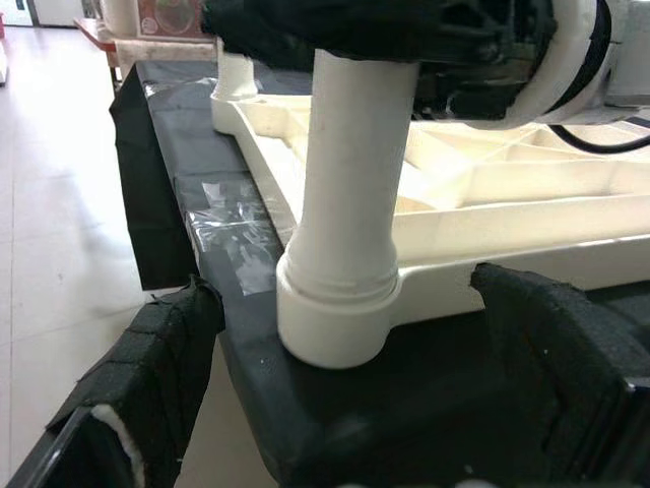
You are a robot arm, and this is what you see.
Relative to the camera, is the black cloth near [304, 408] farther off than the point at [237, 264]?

No

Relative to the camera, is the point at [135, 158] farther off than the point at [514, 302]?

Yes

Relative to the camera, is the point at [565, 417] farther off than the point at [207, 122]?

No

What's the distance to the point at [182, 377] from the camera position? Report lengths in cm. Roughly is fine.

The camera is separated from the point at [182, 377] by 8 cm.

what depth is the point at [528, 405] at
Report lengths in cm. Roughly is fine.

The distance between the camera and the point at [528, 405] comes out to 8 cm.

